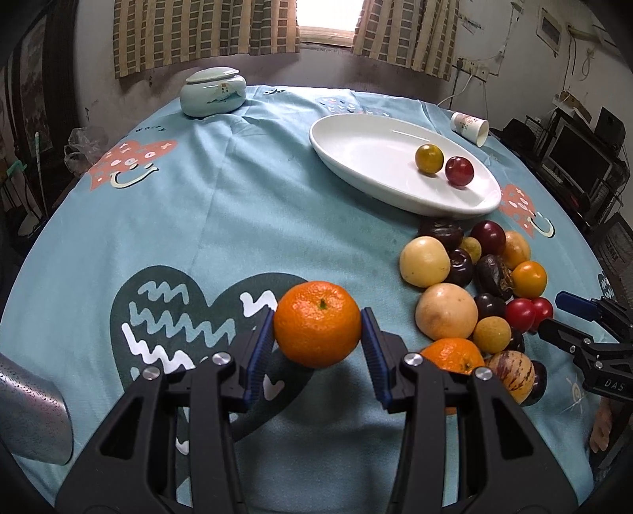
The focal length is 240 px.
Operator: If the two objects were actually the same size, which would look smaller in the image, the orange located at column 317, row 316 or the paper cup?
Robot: the paper cup
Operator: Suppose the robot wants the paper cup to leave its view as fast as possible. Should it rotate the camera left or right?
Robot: left
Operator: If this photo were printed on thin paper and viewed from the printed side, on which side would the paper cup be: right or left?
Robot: right
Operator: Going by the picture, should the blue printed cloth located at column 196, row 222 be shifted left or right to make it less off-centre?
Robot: right
